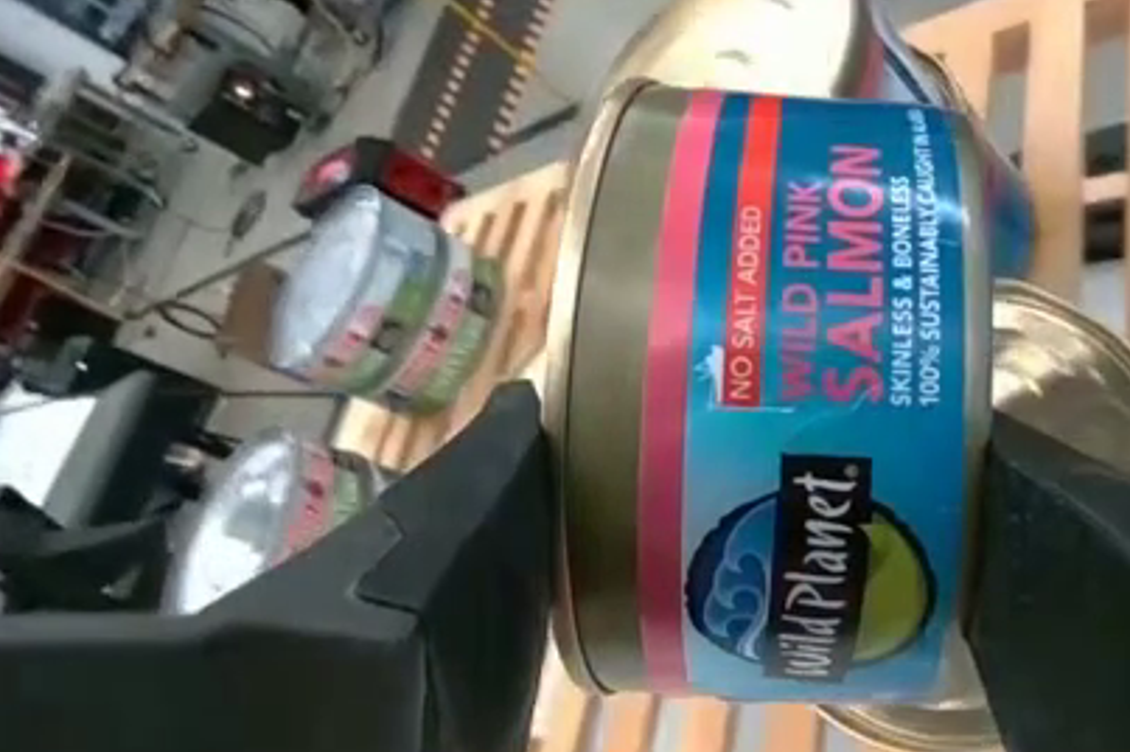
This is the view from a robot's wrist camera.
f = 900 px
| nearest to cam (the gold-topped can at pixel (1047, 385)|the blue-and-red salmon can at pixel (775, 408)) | the blue-and-red salmon can |
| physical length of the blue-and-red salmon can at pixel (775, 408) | 2.6 inches |
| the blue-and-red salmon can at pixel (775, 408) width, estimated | 1.6 inches |
